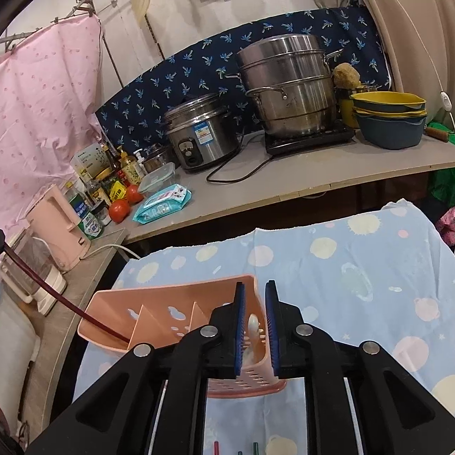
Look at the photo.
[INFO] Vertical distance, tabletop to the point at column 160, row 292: 13.5 centimeters.
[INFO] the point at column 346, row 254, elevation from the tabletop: 0.0 centimeters.
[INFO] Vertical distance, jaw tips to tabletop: 15.2 centimeters.
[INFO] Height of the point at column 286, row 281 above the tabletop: 0.0 centimeters.
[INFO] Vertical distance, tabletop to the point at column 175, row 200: 4.4 centimeters.
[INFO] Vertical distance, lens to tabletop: 25.9 centimeters.
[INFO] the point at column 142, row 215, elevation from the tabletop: 4.0 centimeters.
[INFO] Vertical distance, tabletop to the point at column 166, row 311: 10.6 centimeters.
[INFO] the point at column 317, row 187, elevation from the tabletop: 2.1 centimeters.
